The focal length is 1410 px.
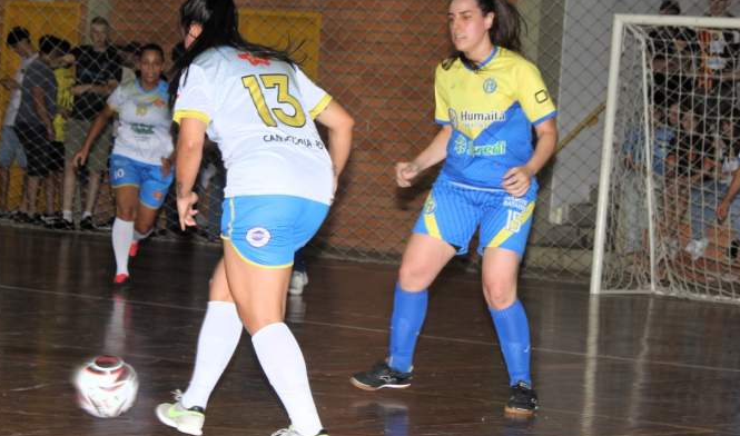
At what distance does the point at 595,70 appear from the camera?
15524 millimetres

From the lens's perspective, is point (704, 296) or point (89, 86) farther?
point (89, 86)

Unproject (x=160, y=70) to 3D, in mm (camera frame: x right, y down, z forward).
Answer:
(-1660, -1170, 11229)

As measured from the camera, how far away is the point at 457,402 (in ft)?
21.8

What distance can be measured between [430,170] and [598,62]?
229 cm

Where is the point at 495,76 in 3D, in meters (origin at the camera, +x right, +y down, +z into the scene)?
(0.58, -0.66, 6.50)

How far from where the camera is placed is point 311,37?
54.1 feet

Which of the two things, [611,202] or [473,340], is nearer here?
[473,340]

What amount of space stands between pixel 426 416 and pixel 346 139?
1.44 m

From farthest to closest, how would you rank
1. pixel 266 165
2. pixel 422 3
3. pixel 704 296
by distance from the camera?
pixel 422 3
pixel 704 296
pixel 266 165

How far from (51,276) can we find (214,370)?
20.0 ft

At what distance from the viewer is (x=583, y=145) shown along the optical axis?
15.7 m

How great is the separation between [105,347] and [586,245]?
8.25 m

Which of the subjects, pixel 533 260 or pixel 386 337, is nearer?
pixel 386 337

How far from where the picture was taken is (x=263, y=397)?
639cm

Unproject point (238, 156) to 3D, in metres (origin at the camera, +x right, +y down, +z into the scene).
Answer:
(-0.47, -0.22, 5.08)

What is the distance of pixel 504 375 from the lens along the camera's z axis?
7.57 metres

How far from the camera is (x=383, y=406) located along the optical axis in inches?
251

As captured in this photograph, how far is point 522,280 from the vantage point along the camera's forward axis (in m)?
13.7

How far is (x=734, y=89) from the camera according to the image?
551 inches

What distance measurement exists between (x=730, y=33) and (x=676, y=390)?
8.11 metres

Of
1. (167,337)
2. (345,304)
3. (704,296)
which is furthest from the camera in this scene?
(704,296)

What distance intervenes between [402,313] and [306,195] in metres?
1.90
